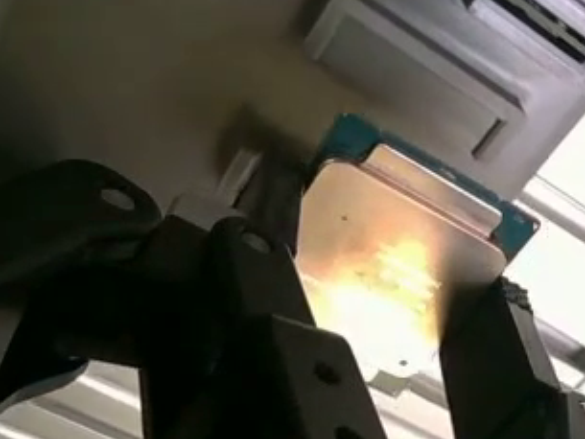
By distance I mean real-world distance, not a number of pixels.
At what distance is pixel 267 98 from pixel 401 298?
83 mm

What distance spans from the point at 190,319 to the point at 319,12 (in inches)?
4.37

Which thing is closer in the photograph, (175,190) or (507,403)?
(507,403)

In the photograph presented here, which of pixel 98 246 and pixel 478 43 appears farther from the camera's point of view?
pixel 478 43

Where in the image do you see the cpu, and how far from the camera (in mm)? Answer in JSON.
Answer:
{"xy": [394, 259], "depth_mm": 141}

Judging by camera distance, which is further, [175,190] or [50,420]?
[50,420]

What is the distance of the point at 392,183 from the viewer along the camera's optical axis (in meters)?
0.135

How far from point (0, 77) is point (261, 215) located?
0.111m

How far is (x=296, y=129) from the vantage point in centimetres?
21.0

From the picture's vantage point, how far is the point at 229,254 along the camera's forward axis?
0.369ft

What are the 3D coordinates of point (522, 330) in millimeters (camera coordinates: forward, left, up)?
(132, -41, -20)

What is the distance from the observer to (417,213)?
13.6cm

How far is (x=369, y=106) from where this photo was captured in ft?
0.660

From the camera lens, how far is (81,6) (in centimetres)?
20.0

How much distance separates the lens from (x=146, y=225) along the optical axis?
4.42 inches

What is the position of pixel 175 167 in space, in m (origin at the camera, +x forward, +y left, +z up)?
(0.219, 0.032, 0.014)

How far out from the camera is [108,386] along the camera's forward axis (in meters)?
0.271
